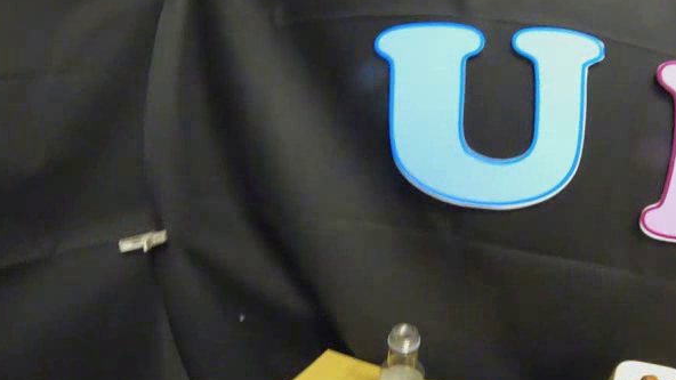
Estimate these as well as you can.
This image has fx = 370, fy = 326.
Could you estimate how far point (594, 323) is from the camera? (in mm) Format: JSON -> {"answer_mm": 431}
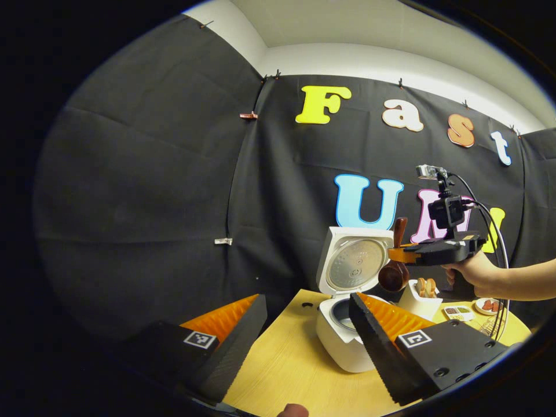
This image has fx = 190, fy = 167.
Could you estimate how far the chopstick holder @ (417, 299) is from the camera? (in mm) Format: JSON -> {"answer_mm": 414}
